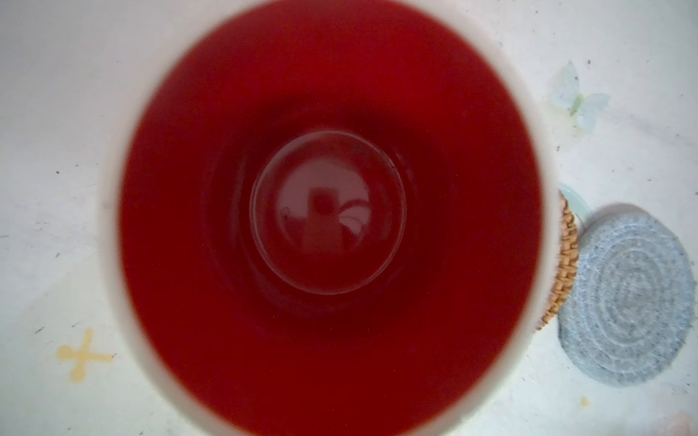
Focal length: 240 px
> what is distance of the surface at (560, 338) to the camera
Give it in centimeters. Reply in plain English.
Judging by eye, the surface at (560, 338) is 16.0 cm from the camera.
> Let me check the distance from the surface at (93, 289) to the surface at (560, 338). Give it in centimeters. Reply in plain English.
The segment joining the surface at (93, 289) and the surface at (560, 338) has a length of 27.2 cm.
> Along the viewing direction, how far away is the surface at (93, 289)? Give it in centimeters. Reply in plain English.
Looking through the camera, the surface at (93, 289) is about 12.1 cm away.
